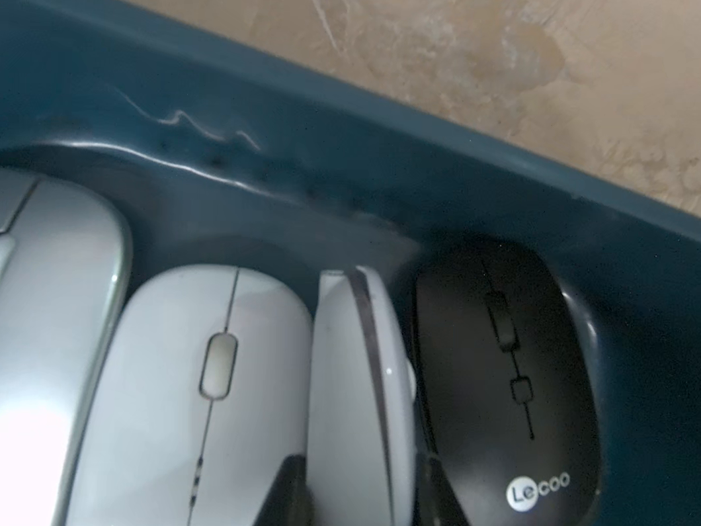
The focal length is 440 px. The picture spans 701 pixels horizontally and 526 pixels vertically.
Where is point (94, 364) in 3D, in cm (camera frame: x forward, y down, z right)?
(12.0, 2.4, -6.6)

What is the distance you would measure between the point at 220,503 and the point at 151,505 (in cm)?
1.6

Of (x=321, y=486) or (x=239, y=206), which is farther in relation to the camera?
(x=239, y=206)

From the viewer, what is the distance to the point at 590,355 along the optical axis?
17.2 centimetres

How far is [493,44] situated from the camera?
0.536 ft

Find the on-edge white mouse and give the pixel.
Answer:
(356, 390)

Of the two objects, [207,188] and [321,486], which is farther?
[207,188]

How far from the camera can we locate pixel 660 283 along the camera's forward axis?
130 millimetres

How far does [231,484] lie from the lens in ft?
0.395

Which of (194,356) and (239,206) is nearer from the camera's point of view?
(194,356)

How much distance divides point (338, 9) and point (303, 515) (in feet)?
0.470

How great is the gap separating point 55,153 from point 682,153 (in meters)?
0.232

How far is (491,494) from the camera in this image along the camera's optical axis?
0.435 ft

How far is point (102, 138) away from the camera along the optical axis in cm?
13.3

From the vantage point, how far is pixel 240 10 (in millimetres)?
147

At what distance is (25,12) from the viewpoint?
8.0 centimetres

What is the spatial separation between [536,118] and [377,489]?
0.141 m

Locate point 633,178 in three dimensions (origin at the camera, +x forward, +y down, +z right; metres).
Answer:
(0.177, -0.032, 0.115)
